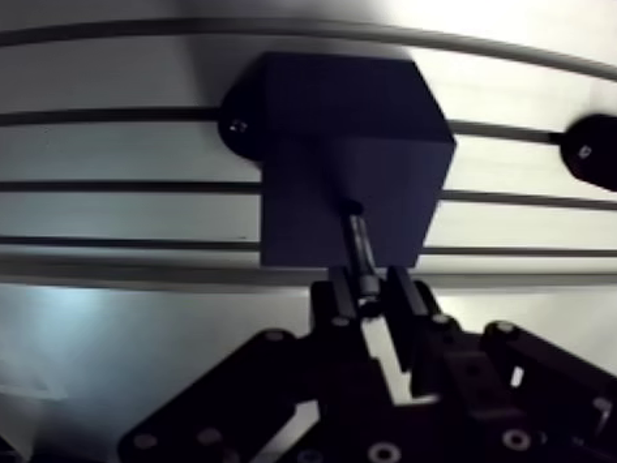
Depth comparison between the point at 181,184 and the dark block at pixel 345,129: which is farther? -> The point at 181,184.
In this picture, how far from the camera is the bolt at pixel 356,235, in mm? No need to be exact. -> 193mm.
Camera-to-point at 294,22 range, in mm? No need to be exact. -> 220mm.
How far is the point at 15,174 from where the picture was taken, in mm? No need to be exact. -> 265mm.
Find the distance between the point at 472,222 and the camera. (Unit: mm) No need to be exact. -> 317mm.
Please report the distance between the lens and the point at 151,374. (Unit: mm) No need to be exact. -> 419mm.
